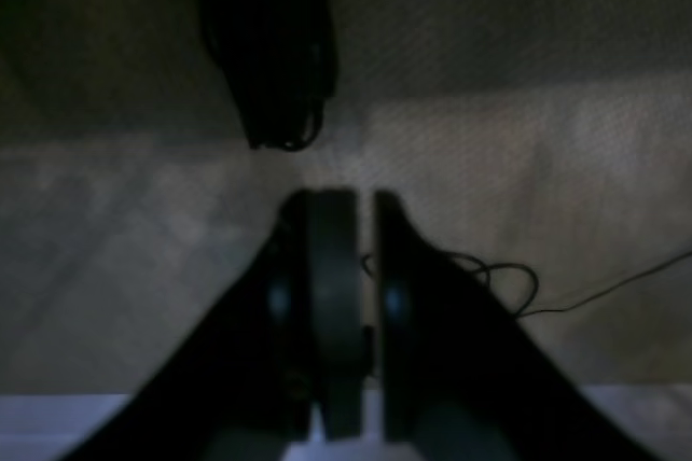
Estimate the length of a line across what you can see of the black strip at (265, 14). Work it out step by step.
Physical size ~ 12.5 cm
Opposite edges: (201, 26), (328, 4)
Size in the image = sqrt((328 - 201)**2 + (26 - 4)**2) = 129 px
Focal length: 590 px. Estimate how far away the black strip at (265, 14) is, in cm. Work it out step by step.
Depth = focal length * physical size / size in the image = 590 * 12.5 / 129 = 57.2 cm
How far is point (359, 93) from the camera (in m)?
0.678
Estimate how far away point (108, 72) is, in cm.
64.7
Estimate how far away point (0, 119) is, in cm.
69.8
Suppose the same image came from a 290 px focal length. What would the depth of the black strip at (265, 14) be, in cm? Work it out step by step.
Depth = focal length * physical size / size in the image = 290 * 12.5 / 129 = 28.1 cm
